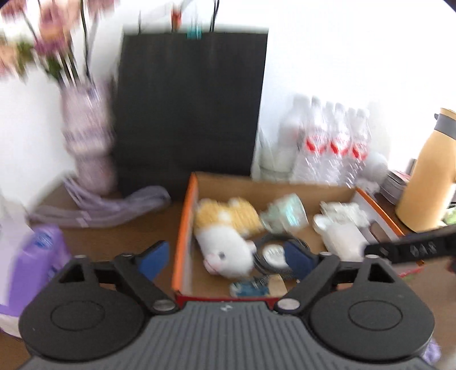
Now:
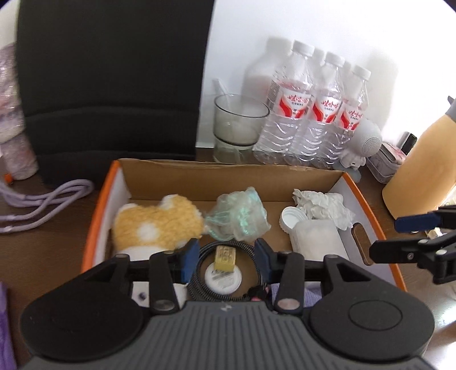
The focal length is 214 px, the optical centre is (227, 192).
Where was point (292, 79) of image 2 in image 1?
[313, 125]
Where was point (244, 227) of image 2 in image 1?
[291, 221]
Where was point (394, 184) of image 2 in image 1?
[404, 201]
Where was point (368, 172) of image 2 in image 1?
[382, 197]
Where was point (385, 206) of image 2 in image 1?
[400, 220]
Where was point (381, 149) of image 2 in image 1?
[390, 175]
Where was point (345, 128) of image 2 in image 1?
[356, 158]
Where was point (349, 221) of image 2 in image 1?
[367, 221]
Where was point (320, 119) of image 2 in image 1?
[336, 152]
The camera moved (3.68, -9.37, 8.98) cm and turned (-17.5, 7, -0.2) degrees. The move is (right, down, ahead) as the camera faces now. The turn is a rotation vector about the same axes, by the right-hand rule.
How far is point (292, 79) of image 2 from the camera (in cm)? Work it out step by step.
Same point in image 1: (313, 125)
Lens distortion: too large to triangulate
Estimated depth ≈ 28.3 cm
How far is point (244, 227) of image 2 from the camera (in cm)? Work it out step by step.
Same point in image 1: (291, 221)
Lens distortion: small
Corrected for the turn = (291, 221) rotated by (17.5, -7, 0.2) degrees = (263, 155)
Disparity in y = 155 - 227 = -72 px
Pixels from centre = 155 - 192 = -37 px
Depth = (focal length × move down - pixels from centre × move ahead) / disparity = (214 × (-9.37) - (-37) × 8.98) / (-72) = (-2005.18 - (-332.26)) / (-72) = -1672.92 / (-72) = 23.2 cm
